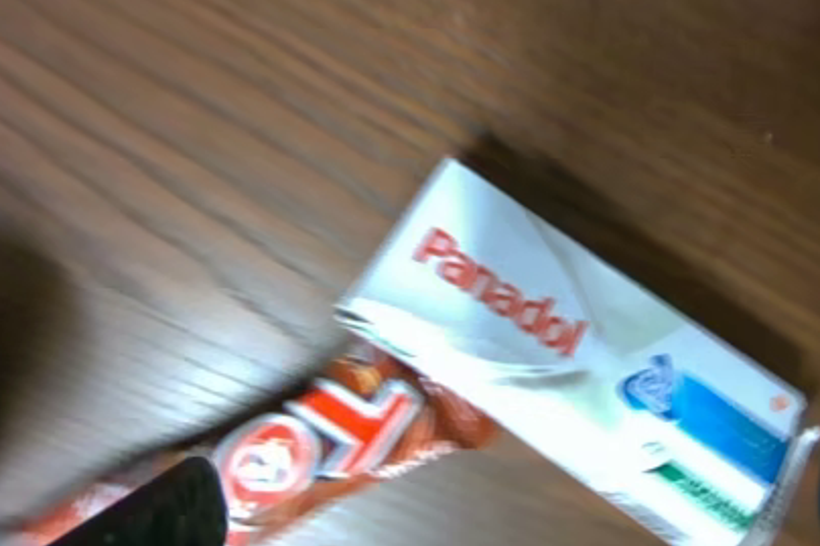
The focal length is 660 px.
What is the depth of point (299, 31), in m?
0.19
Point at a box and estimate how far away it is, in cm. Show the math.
Location: (484, 297)
Opposite edges: (391, 236), (785, 501)
Span in pixels = sqrt((785 - 391)**2 + (501 - 236)**2) = 475 px
Actual span ~ 12.5 cm
Distance from the camera = focal length * actual span / span in pixels = 660 * 12.5 / 475 = 17.4 cm
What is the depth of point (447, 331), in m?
0.17
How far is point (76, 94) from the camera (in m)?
0.19
